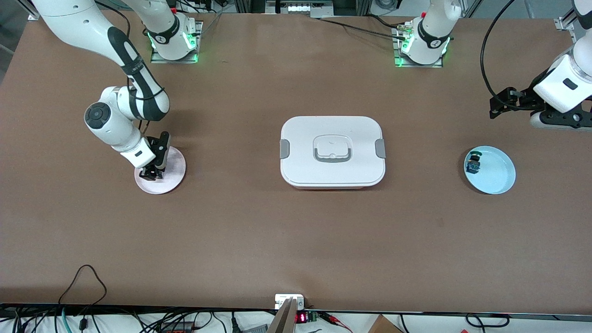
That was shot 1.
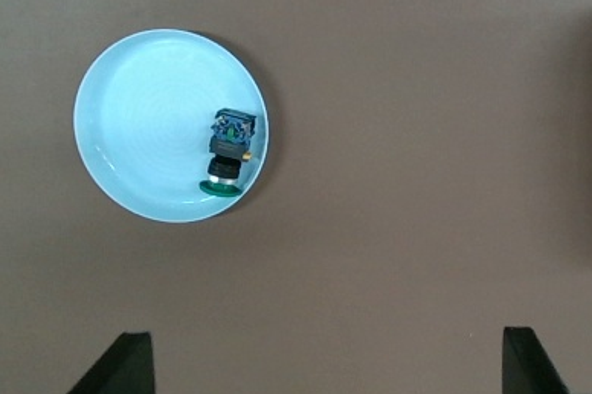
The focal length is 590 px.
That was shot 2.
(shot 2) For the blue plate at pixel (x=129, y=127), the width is 7 inches.
